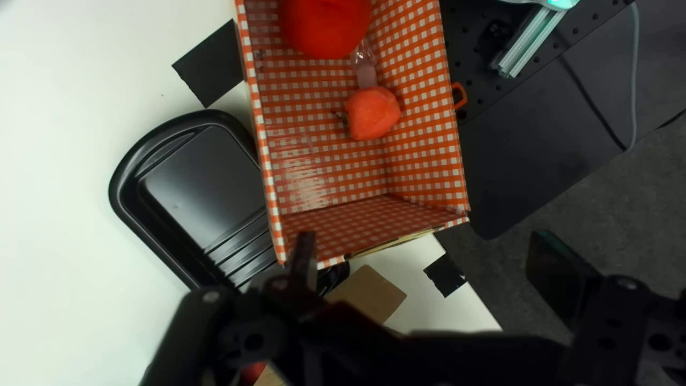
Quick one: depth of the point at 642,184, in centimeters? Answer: Looks like 137.1 centimeters.
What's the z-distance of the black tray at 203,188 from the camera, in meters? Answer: Approximately 0.418 meters.
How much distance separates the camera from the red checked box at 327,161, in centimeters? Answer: About 40.5 centimeters from the camera.
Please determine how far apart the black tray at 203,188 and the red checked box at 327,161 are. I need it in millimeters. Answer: 135 millimeters or so.
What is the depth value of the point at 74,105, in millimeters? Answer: Somewhere near 377 millimeters.
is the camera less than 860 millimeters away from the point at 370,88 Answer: yep
